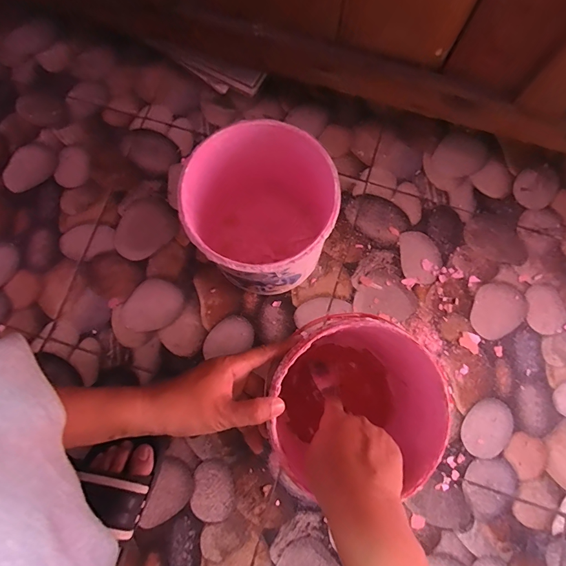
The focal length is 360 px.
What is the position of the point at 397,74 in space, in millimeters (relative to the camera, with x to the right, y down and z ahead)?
(154, -280, 488)

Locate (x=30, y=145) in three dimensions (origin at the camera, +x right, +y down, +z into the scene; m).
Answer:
(-0.444, -0.242, 0.639)

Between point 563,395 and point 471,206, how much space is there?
12.45 inches

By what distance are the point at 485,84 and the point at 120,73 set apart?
23.17 inches

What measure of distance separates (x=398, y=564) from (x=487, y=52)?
20.31 inches

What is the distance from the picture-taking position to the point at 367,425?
0.347 m

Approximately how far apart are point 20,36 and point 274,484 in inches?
34.76

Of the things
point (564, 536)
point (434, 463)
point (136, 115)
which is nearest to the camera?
point (434, 463)

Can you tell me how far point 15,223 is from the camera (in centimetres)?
61.3

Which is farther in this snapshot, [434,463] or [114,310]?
[114,310]

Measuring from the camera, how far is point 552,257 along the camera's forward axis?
1.913ft

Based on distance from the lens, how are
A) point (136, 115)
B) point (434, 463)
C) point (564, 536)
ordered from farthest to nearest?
point (136, 115) → point (564, 536) → point (434, 463)

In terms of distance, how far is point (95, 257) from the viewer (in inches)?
23.29

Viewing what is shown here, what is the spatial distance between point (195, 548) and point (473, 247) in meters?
0.607

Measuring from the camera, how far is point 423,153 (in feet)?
2.014

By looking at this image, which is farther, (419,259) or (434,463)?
(419,259)

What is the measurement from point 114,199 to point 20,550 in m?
0.515

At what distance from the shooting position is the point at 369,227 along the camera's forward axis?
23.18 inches

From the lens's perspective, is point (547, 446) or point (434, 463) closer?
point (434, 463)

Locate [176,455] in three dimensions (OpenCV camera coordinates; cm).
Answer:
(-15.5, 25.0, 52.6)

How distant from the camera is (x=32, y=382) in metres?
0.234

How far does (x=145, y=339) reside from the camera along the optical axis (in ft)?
1.849

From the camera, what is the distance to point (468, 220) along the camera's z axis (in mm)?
592
